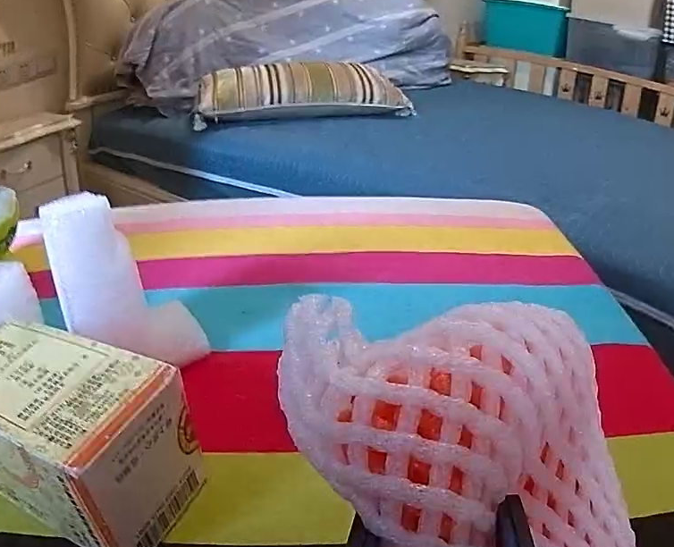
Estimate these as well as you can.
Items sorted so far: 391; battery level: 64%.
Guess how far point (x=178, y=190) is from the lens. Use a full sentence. In this image, the depth of point (x=178, y=190) is roughly 1.42 meters.
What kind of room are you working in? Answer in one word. Bedroom
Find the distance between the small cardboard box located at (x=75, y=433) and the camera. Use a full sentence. Judging by eye, the small cardboard box located at (x=75, y=433) is 0.14 meters from the camera.
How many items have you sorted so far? I have sorted 391 items so far.
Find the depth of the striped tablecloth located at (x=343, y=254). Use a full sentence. Relative to the camera, the striped tablecloth located at (x=343, y=254) sits at a depth of 0.35 meters.
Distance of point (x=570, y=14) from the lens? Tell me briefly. The camera is separated from point (x=570, y=14) by 2.86 meters.
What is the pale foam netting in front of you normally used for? It is normally used to cushion fruit and protect it from bruising.
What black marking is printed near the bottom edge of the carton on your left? A barcode is printed near its bottom edge.
